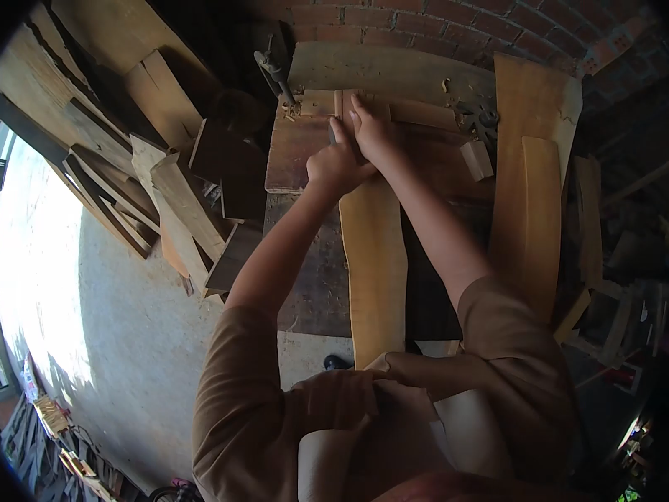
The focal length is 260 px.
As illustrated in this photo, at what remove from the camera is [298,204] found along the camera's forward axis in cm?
35.3

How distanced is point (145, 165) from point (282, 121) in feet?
1.950

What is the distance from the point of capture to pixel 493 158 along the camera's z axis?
1.403ft

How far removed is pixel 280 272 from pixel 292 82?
0.450 m

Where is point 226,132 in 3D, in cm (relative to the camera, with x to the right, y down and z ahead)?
(-36.7, -40.1, 74.9)

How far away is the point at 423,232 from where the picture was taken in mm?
350

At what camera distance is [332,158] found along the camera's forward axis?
0.372m

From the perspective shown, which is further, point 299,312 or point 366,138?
point 299,312

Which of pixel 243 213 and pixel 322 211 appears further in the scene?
pixel 243 213

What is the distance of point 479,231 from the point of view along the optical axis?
17.64 inches

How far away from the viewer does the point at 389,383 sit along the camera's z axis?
0.223 meters

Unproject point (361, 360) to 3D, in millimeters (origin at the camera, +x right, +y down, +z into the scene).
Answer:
(53, 217, 474)

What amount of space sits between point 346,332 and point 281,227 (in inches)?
10.30

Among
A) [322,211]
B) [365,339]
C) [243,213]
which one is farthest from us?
[243,213]

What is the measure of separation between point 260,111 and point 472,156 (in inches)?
29.39

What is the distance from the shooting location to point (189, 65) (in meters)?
0.529

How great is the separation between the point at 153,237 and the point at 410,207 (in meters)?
1.463

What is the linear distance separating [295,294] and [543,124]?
0.649m

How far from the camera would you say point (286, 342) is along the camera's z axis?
1.262m

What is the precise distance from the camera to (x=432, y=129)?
1.475 feet

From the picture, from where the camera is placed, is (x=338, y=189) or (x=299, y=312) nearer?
(x=338, y=189)

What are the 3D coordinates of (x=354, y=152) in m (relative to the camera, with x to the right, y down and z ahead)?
(0.031, -0.156, 0.388)

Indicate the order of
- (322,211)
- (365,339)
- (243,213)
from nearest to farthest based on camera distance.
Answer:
(322,211), (365,339), (243,213)
